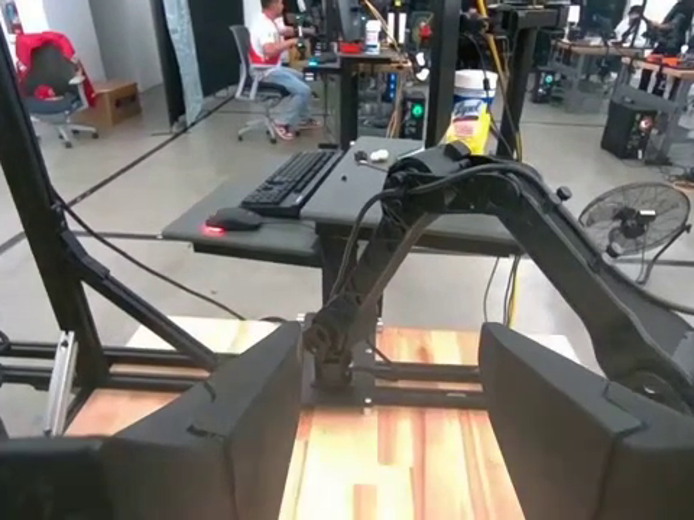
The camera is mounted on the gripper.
Between the spot at [279, 149] and the spot at [580, 448], the nearer to the camera turns out to be the spot at [580, 448].
From the viewpoint of this photo, the spot at [119, 241] is 2.95 m away.
Between the spot at [555, 496] and the spot at [609, 158], the one lying at greater depth is the spot at [609, 158].
